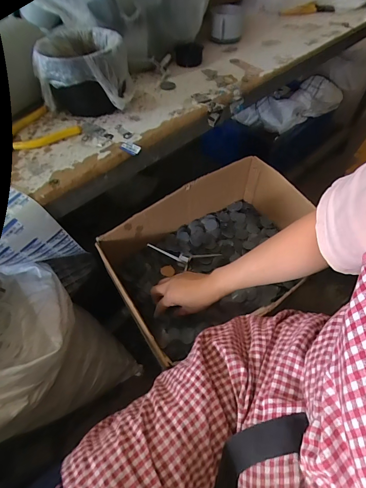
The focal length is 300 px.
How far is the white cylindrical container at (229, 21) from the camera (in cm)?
78.4
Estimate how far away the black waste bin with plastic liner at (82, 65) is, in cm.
57.3
